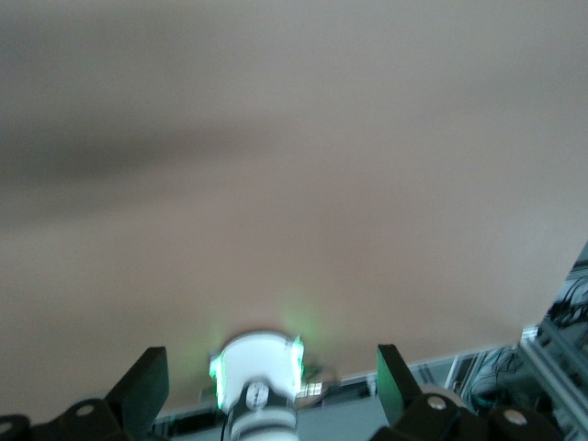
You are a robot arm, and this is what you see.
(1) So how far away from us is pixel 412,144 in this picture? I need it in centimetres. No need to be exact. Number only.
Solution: 49
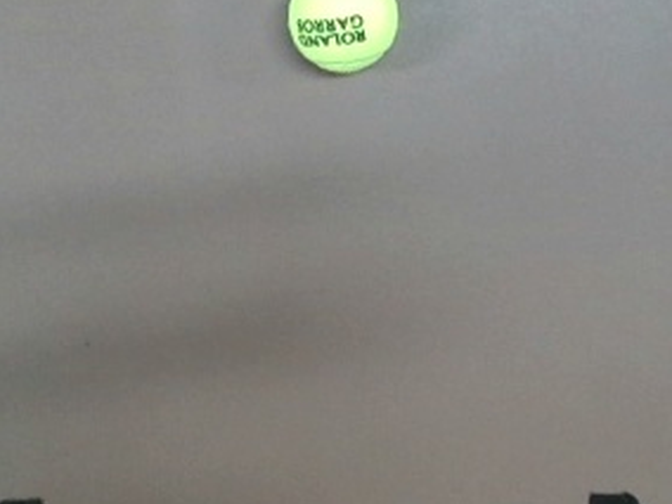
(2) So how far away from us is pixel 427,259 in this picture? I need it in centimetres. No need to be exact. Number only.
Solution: 63
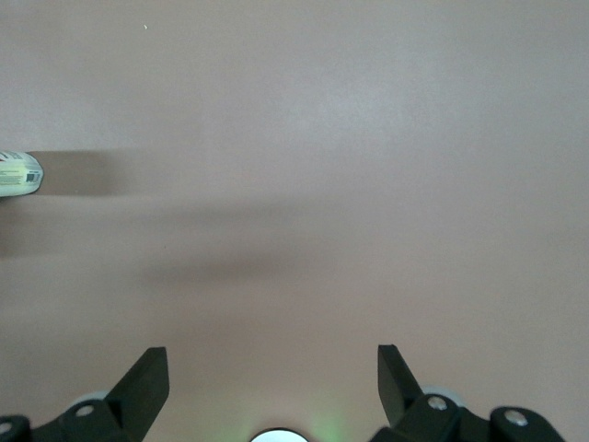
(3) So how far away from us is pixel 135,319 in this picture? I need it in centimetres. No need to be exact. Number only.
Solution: 67
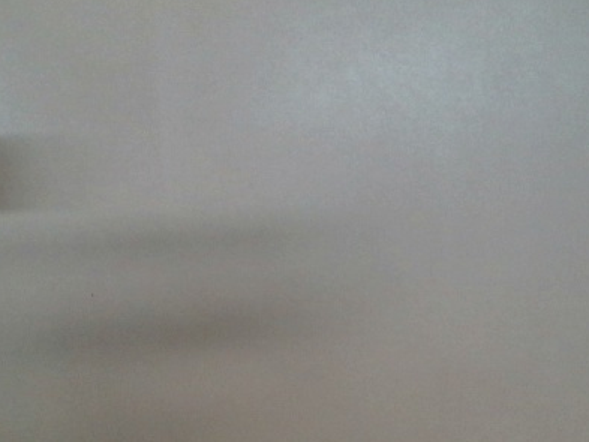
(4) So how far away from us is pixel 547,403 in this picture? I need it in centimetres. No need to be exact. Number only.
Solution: 64
